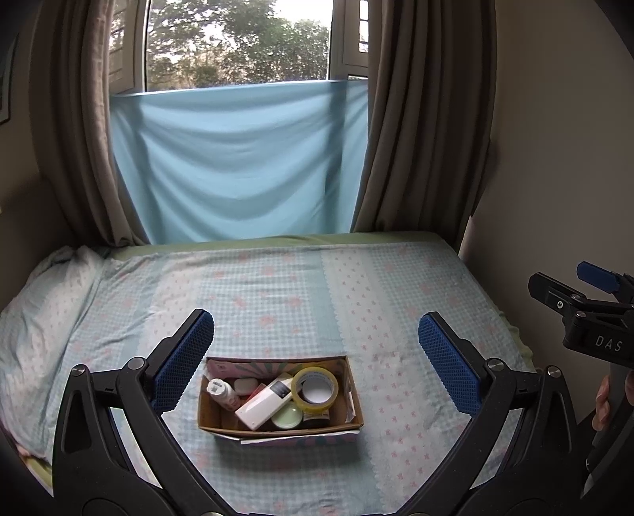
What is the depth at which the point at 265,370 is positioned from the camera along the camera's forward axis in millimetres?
487

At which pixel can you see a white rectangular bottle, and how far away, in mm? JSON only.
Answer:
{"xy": [264, 402], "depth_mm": 418}

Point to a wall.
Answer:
(563, 159)

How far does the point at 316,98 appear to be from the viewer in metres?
0.896

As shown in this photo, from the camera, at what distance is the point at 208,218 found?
3.690ft

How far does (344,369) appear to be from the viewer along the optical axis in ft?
1.582

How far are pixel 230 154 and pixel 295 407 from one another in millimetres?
975

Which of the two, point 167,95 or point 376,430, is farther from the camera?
point 167,95

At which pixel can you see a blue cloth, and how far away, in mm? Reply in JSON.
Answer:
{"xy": [238, 159], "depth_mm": 995}

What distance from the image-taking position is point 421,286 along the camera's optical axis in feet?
2.563

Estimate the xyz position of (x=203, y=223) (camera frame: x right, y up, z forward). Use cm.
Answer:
(-57.0, 10.0, 113.4)

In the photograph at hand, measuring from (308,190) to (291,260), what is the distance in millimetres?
407

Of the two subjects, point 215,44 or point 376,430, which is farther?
point 215,44

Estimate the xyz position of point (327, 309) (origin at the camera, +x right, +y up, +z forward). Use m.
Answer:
(0.032, -0.197, 0.705)

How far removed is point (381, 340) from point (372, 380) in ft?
0.409

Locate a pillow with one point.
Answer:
(44, 294)

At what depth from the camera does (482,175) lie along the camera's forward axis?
870 millimetres

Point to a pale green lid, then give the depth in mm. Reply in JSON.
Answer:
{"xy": [288, 418], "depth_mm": 408}

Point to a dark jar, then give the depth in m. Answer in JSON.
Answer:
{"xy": [316, 418], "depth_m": 0.401}

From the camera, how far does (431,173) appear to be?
95.8 centimetres

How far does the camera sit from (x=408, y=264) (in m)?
0.871

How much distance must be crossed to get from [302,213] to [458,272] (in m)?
0.769

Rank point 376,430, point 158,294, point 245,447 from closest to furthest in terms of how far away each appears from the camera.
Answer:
point 245,447
point 376,430
point 158,294
